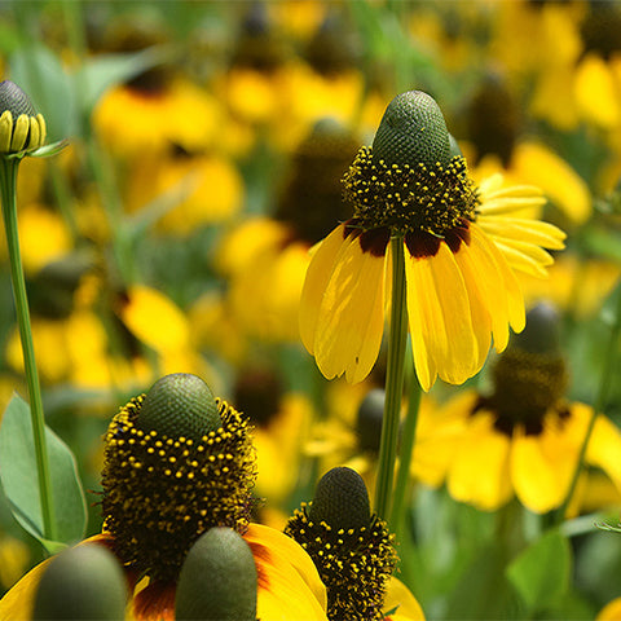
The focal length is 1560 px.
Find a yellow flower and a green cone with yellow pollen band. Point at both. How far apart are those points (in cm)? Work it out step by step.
Yellow flower: at (435, 255), depth ≈ 21.1 cm
Green cone with yellow pollen band: at (175, 475), depth ≈ 19.6 cm
Offset across the image ≈ 4.4 cm
Depth offset = 21.1 − 19.6 = 1.5 cm
Distance = √(offset across the image² + depth offset²) = √(4.4² + 1.5²) = 4.6 cm
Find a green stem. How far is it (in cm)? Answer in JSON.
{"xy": [393, 382], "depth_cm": 21.0}
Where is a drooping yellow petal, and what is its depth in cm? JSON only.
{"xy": [351, 315], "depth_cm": 21.1}
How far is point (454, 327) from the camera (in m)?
0.208
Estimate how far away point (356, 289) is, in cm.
21.3
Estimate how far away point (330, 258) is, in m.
0.218
